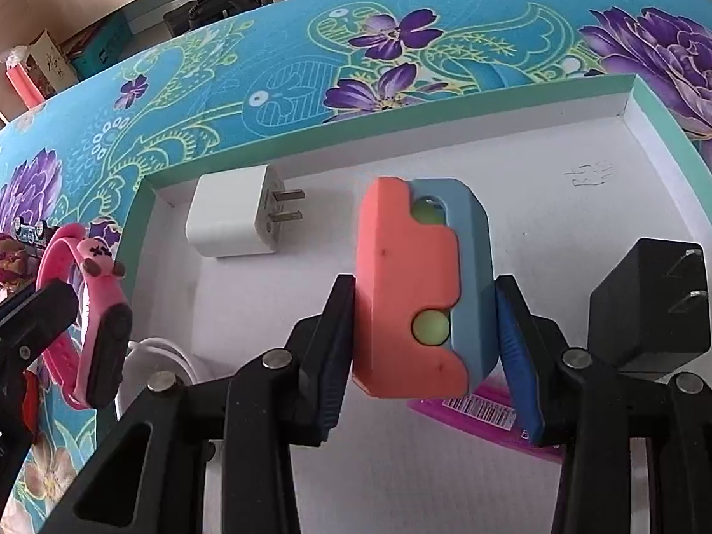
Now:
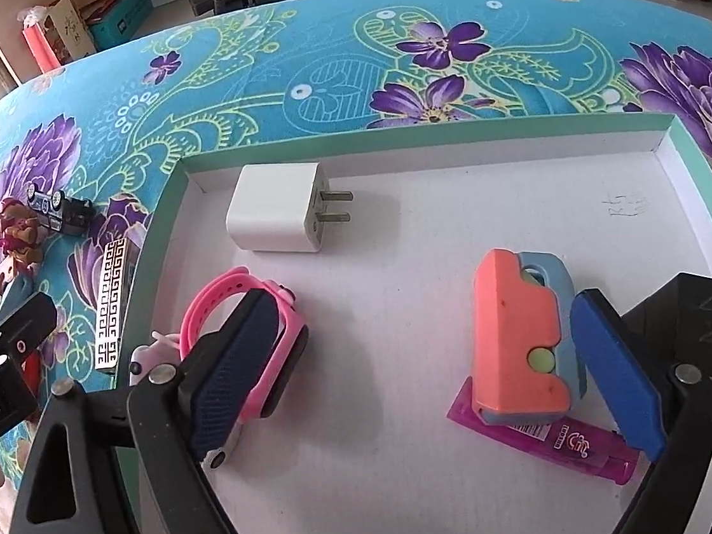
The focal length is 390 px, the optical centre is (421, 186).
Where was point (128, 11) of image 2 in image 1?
[107, 41]
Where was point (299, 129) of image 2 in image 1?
[256, 134]
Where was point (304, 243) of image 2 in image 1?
[258, 245]
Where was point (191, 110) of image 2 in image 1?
[159, 130]
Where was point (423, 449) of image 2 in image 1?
[387, 444]
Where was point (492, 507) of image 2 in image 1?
[465, 503]
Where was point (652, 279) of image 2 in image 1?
[621, 248]
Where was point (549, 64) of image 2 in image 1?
[504, 40]
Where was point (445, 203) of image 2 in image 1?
hidden
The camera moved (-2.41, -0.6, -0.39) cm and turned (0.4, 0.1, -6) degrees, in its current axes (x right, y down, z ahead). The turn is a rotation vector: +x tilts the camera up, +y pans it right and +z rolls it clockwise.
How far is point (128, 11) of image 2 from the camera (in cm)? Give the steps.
Same point in image 1: (107, 41)
Lens distortion: too large to triangulate
Depth by eye: about 114.9 cm
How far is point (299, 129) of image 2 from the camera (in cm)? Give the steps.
Same point in image 1: (256, 134)
Lens distortion: too large to triangulate
Depth by eye: about 23.4 cm
